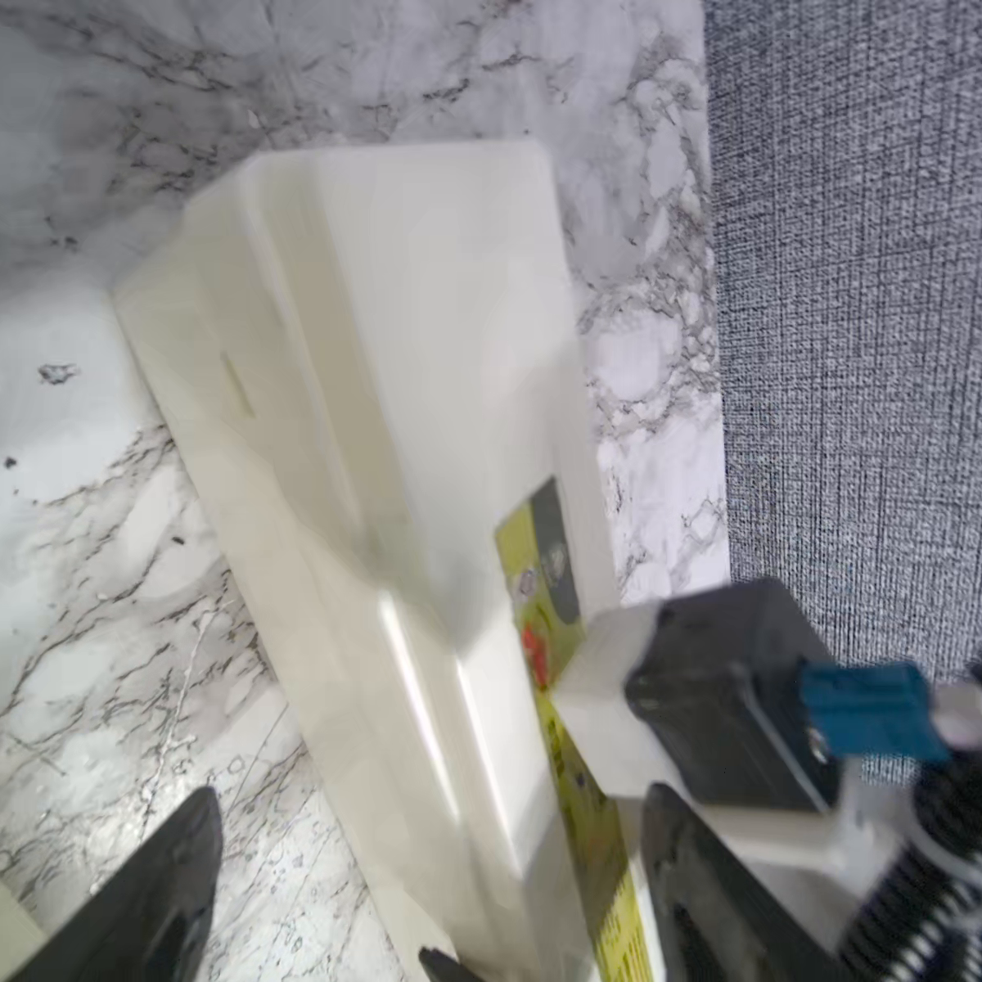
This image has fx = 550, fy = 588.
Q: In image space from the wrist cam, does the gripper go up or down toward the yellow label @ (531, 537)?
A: up
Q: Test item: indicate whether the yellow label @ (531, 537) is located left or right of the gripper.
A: right
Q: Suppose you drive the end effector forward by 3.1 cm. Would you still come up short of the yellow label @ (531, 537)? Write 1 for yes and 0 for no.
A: 1
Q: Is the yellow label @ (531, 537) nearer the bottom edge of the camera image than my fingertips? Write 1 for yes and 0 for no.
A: 0
